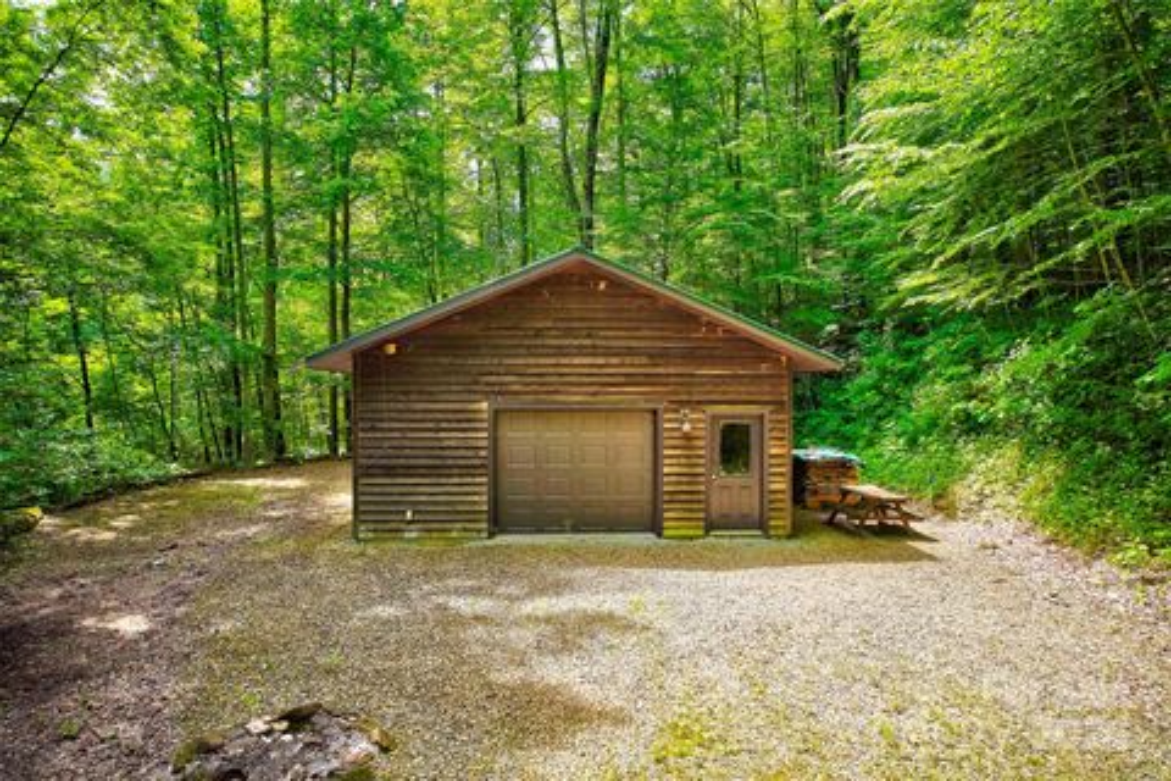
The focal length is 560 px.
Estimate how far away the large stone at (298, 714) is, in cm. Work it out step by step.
Endpoints: (278, 718), (323, 707)
Real size ≈ 31.2 cm
Apparent size = √((323 - 278)² + (718 - 707)²) = 46 px
Depth = focal length · real size / apparent size = 560 · 31.2 / 46 = 379.8 cm
